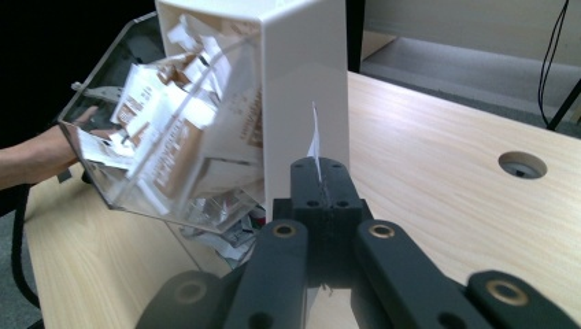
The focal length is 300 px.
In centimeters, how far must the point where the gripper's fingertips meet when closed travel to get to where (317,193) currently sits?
2.5

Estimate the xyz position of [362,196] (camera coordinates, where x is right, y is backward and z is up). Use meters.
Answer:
(0.092, -0.377, -0.041)

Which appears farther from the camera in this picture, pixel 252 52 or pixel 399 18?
pixel 399 18

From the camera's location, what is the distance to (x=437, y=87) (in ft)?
5.495

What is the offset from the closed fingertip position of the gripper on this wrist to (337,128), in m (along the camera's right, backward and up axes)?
(0.029, -0.121, 0.035)

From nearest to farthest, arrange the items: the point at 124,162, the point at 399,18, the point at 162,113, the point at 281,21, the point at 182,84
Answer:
the point at 281,21 → the point at 162,113 → the point at 124,162 → the point at 182,84 → the point at 399,18

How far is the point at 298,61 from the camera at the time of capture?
0.174 metres

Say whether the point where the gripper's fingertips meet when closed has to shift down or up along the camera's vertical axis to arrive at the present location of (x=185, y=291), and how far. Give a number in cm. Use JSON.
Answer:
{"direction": "down", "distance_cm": 1.7}

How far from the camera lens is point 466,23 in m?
1.366

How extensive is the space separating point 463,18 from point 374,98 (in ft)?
3.904

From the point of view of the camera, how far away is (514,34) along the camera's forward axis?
4.186ft

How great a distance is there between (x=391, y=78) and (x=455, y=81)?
1.215 ft

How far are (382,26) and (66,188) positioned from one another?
5.426 feet

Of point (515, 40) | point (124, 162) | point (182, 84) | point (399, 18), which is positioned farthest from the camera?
point (399, 18)

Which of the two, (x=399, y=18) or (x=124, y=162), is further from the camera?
(x=399, y=18)

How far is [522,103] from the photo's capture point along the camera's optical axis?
143.6cm

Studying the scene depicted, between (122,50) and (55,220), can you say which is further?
(55,220)

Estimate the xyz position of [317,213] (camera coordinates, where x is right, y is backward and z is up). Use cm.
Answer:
(0.7, -8.1, -1.3)

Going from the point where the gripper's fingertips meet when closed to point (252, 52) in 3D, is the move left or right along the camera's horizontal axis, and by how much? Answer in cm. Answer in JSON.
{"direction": "left", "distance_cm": 2.8}

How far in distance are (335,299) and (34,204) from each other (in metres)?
0.489

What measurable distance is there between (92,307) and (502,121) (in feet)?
1.917

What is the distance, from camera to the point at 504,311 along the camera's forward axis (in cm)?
4.8

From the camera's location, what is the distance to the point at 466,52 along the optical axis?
179.0 cm

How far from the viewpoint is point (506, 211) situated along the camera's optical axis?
12.90 inches

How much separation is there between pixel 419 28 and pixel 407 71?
0.322 metres

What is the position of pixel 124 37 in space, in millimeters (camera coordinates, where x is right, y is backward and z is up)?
(-127, -226, 96)

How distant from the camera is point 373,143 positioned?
0.444 meters
